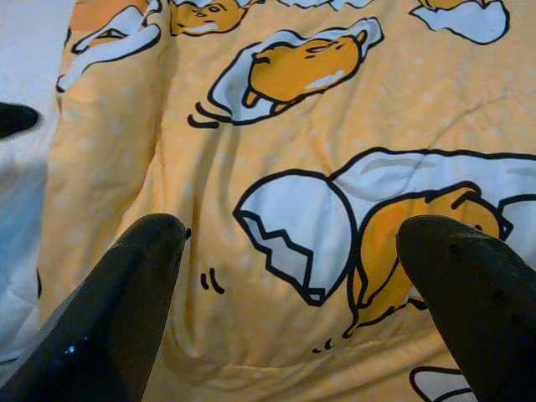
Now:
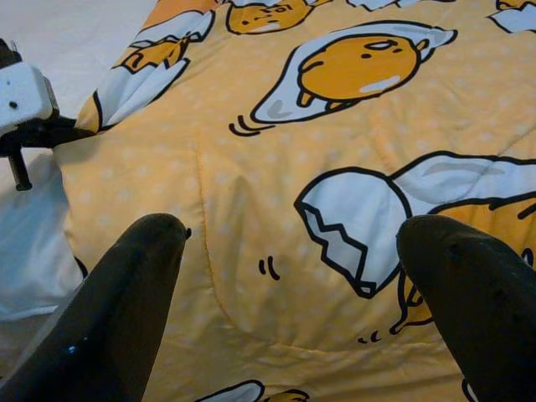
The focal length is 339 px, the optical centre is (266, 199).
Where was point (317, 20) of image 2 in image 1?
[254, 21]
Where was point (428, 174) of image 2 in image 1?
[365, 172]
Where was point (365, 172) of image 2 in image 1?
[306, 173]
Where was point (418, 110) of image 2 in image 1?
[353, 108]
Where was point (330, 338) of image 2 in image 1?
[282, 349]
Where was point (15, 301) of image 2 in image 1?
out of view
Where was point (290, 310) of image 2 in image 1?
[238, 325]
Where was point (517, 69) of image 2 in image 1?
[441, 67]
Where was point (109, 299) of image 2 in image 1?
on the gripper
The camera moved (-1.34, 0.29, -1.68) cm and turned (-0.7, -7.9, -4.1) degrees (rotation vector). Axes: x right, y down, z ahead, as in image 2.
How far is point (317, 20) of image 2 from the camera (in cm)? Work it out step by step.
In image 1: (254, 21)
Lens distortion: small
With the camera's turn undone = (254, 21) rotated by (0.7, 7.9, 4.1) degrees = (314, 16)
Disparity in y = 16 − 20 = -4 px, too small to triangulate
Estimated depth ≈ 48.0 cm
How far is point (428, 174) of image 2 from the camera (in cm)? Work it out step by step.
In image 1: (365, 172)
Lens distortion: small
With the camera's turn undone = (365, 172) rotated by (0.7, 7.9, 4.1) degrees = (420, 176)
Disparity in x = 420 − 428 = -8 px, too small to triangulate
Estimated depth ≈ 29.8 cm
